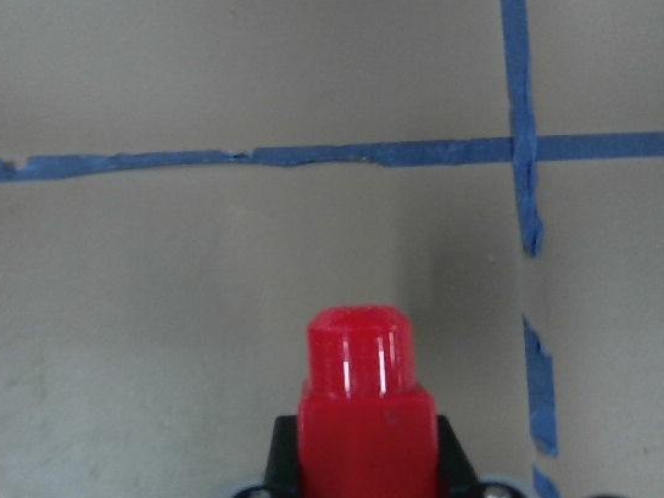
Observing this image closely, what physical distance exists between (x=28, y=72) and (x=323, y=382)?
17.9 cm

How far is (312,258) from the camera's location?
0.222 m

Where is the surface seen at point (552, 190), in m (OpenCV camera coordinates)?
(0.086, -0.023, 0.223)

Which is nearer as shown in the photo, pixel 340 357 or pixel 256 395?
pixel 340 357

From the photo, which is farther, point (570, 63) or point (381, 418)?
point (570, 63)

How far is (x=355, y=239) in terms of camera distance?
0.222 meters

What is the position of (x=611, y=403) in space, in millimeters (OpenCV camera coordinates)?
(108, 60, 221)

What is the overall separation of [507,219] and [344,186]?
0.213 feet

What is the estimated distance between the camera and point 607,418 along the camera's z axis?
0.221m

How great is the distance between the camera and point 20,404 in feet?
0.720

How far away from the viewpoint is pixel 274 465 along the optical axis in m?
0.130

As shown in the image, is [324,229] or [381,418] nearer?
[381,418]

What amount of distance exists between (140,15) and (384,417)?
0.604 ft

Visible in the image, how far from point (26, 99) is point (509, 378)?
0.722 ft

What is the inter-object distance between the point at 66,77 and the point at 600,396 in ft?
0.801

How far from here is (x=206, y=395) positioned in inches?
8.66

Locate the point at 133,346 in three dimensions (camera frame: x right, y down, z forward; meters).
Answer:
(-0.078, 0.038, 0.220)

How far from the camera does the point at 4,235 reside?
8.71 inches

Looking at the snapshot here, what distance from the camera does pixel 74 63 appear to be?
8.79 inches

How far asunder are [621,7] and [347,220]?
0.453 feet

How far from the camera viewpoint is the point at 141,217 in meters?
0.222
